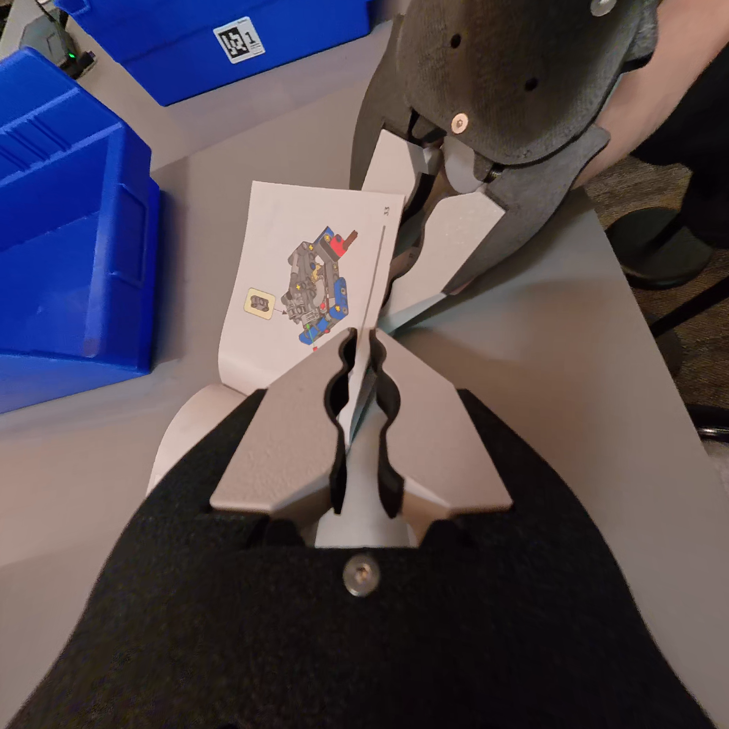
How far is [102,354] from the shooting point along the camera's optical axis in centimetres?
18.6

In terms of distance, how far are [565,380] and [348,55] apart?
377 millimetres

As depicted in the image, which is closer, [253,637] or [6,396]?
[253,637]

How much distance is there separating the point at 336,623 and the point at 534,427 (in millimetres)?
147

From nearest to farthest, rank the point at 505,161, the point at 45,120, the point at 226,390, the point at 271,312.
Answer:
the point at 505,161, the point at 271,312, the point at 226,390, the point at 45,120

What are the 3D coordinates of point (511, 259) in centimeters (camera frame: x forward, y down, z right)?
(18.4, -6.3, 8.8)

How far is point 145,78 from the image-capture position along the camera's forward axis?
342 millimetres

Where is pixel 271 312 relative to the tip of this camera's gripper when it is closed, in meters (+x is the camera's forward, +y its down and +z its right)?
(0.031, -0.017, -0.056)

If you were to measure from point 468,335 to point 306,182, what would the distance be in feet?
0.587

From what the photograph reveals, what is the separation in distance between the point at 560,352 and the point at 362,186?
5.25 inches

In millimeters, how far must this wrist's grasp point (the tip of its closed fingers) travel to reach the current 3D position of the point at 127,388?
208

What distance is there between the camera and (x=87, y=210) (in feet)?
0.991

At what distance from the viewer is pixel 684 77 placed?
106 millimetres

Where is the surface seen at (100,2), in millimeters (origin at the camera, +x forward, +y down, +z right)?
(277, -328, -240)

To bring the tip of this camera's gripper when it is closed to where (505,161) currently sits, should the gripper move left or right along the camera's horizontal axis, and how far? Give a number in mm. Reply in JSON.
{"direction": "right", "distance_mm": 49}

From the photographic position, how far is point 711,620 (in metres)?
0.124

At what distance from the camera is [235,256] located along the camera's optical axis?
24.4 cm

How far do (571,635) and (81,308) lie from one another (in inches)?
14.78

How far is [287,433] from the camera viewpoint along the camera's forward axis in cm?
8.1

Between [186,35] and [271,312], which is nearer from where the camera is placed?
[271,312]

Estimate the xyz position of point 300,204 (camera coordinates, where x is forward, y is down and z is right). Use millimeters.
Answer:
(167, -87, -35)

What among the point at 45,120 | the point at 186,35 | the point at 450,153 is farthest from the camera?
the point at 186,35

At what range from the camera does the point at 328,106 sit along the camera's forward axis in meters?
0.259

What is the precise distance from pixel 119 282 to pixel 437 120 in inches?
8.60

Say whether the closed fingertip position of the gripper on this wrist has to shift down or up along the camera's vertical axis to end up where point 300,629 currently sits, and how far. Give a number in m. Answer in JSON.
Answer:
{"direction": "down", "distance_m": 0.053}

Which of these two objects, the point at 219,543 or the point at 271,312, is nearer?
the point at 219,543

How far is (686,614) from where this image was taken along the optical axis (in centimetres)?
12.7
